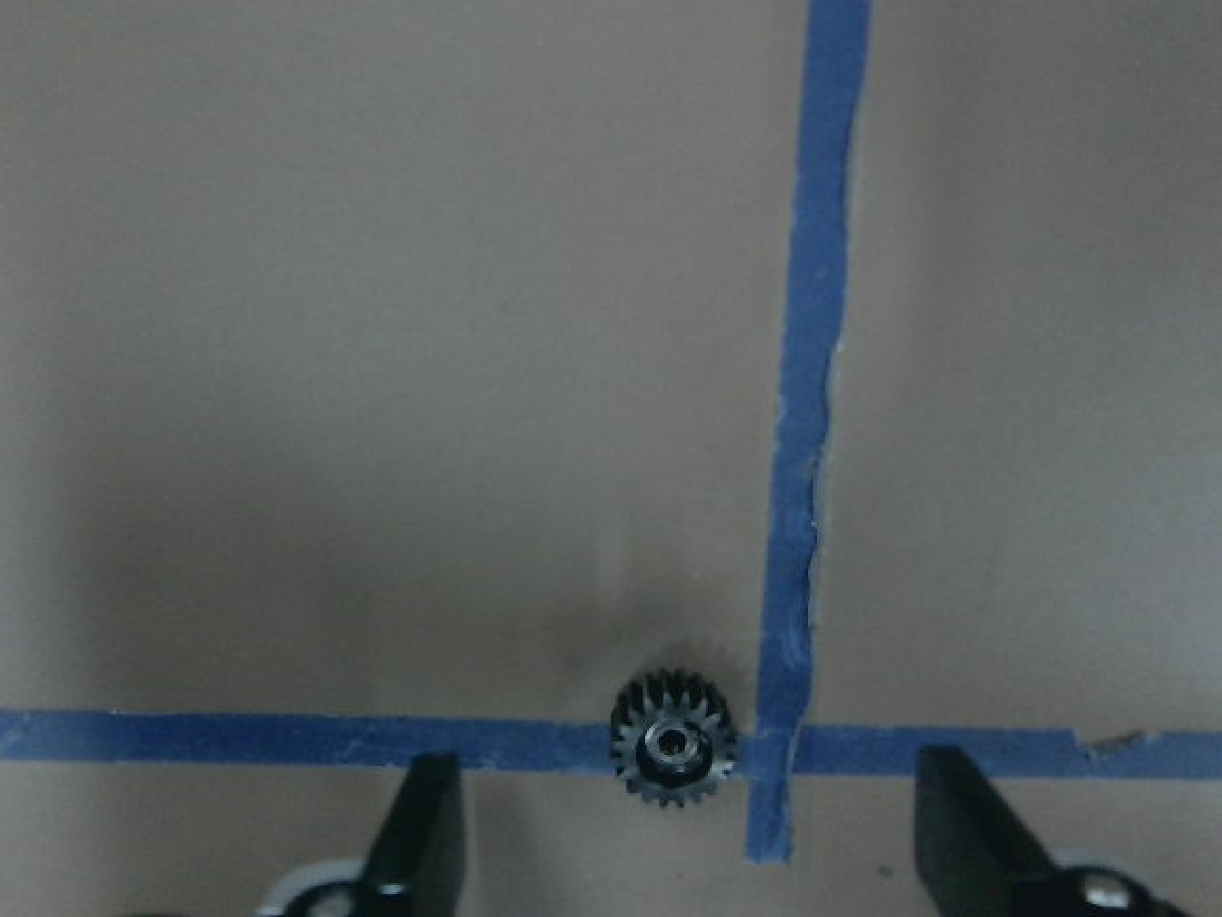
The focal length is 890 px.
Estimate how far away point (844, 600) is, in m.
0.159
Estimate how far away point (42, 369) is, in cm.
14.9
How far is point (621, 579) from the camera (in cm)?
15.7
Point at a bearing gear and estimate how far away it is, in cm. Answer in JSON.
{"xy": [673, 730], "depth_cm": 15.6}
